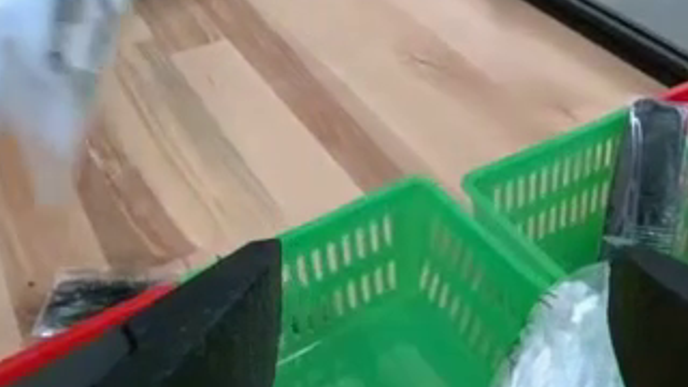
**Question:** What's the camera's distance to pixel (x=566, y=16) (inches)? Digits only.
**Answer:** 20.1

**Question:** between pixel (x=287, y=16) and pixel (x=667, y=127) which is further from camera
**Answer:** pixel (x=287, y=16)

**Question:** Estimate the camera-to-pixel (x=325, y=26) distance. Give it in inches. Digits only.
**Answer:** 20.2

